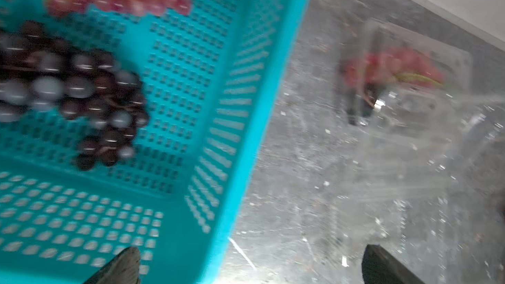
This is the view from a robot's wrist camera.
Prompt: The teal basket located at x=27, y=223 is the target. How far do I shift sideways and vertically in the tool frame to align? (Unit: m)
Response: It's 0.169m to the left and 0.047m down in the gripper's frame.

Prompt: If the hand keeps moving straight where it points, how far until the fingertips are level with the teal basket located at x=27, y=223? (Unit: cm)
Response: 6.3cm forward.

